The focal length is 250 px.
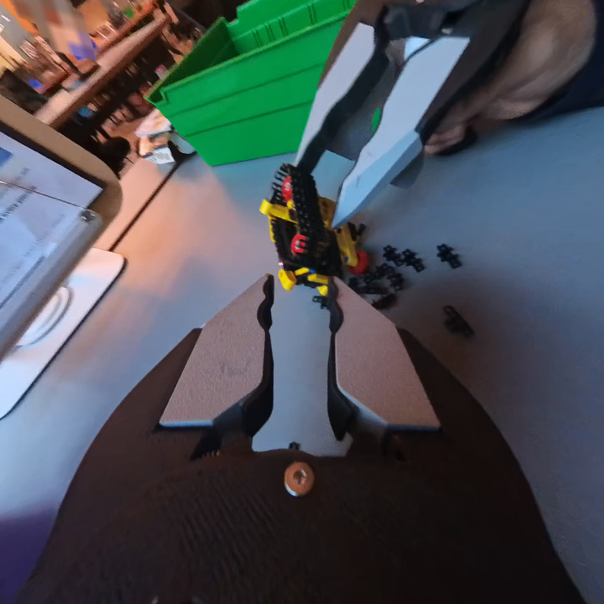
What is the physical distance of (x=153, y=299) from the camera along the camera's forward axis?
279 millimetres

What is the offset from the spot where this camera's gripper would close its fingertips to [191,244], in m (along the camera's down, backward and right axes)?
(-0.053, -0.150, -0.132)

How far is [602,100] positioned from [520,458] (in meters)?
0.252

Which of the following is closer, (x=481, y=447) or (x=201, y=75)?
(x=481, y=447)

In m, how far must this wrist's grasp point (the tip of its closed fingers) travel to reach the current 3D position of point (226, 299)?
0.110

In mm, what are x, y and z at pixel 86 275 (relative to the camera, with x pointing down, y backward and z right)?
(-38, -356, -303)

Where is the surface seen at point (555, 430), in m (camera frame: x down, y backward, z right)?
(0.058, -0.116, 0.115)

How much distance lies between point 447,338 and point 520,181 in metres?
0.133

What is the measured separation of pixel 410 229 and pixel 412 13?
117mm

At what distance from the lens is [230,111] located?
291mm

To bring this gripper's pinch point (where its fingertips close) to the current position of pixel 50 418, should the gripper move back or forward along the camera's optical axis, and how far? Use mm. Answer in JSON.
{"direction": "forward", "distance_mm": 93}

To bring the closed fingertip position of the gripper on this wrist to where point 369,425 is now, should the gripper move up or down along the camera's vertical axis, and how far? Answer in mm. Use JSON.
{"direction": "down", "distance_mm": 47}

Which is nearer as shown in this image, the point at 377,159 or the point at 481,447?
the point at 481,447

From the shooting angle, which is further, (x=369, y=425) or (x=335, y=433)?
(x=335, y=433)

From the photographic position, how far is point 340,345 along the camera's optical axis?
0.086 metres

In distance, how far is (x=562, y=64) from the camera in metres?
0.147

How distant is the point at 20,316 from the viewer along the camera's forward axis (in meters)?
0.223

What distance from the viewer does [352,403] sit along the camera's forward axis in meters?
0.068

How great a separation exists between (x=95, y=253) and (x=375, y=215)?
15.99 inches

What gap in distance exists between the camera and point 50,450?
0.225 meters

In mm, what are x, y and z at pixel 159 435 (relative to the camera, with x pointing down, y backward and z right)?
(32, -61, -34)

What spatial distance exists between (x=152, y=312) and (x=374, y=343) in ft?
0.845

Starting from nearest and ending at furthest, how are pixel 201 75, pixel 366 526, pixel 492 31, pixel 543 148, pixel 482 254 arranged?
pixel 366 526 < pixel 492 31 < pixel 482 254 < pixel 543 148 < pixel 201 75

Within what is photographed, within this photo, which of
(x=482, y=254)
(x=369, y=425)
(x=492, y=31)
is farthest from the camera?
(x=482, y=254)

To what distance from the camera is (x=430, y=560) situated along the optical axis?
40 mm

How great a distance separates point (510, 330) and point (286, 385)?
137 mm

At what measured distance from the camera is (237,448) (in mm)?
58
